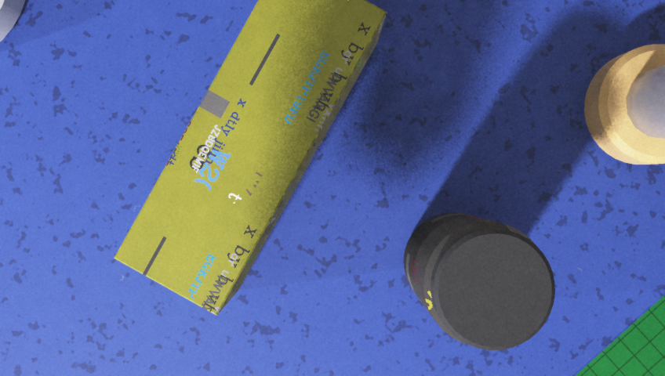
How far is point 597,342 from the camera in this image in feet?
1.68

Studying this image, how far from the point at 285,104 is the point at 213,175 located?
5.0 centimetres

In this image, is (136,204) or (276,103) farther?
(136,204)

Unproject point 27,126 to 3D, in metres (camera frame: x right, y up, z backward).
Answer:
(-0.189, 0.038, -0.510)

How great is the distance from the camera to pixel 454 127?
510 mm

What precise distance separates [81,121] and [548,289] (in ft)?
0.99

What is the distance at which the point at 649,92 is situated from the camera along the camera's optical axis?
0.44 meters

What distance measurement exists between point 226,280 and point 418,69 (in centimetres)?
18.7

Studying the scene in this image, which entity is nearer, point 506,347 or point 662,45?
point 506,347

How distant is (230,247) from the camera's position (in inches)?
16.27

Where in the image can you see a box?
(249, 145)

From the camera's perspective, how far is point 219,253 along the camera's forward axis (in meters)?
0.41

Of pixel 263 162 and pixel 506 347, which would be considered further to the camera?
pixel 263 162

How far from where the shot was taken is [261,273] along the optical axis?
511mm

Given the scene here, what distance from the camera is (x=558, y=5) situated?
1.670 ft

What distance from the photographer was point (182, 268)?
0.41 m

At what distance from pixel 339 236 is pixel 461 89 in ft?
0.39

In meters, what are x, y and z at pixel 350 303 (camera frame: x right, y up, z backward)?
(0.011, -0.072, -0.511)
